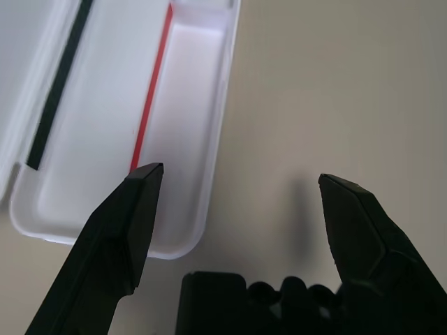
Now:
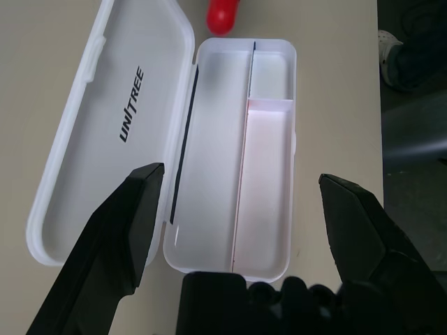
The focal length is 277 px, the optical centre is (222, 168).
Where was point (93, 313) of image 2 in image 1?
on the gripper
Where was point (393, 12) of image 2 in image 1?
out of view
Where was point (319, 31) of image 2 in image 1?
out of view
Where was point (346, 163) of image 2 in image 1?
[427, 222]
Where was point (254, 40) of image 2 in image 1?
out of view
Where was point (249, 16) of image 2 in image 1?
out of view
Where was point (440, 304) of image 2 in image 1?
on the gripper
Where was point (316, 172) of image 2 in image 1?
hidden
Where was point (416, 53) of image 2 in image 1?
out of view
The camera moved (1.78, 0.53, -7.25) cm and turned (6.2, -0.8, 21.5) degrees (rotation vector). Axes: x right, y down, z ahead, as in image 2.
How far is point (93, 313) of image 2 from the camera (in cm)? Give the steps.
Same point in image 1: it moves with the camera, so can't triangulate
Depth by eye ≈ 7.1 cm
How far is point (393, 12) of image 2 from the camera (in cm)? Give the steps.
Same point in image 1: out of view, so can't triangulate
Depth by eye ≈ 130.5 cm
